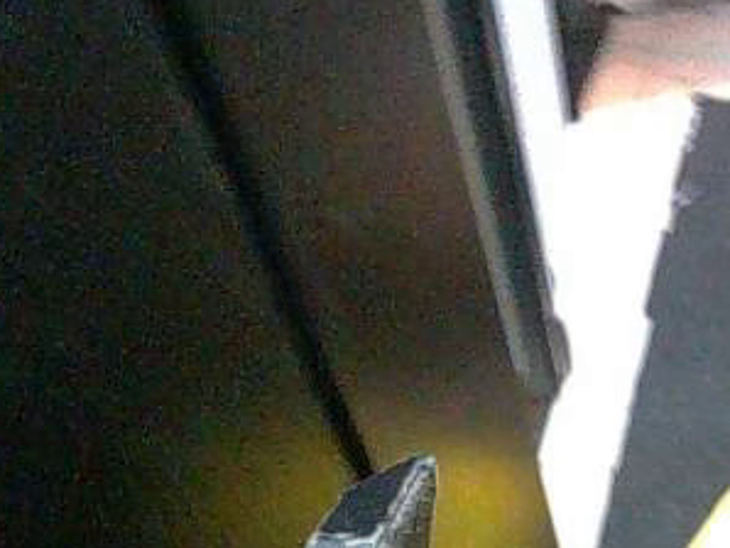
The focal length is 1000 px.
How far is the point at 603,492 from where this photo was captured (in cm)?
105.1

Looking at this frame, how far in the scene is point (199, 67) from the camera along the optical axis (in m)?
0.16

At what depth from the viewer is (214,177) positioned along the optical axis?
0.17 m

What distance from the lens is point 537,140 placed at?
1.07m

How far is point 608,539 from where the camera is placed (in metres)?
1.00

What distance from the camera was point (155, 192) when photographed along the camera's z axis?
15.2 cm

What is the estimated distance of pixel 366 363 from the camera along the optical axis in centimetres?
21.2
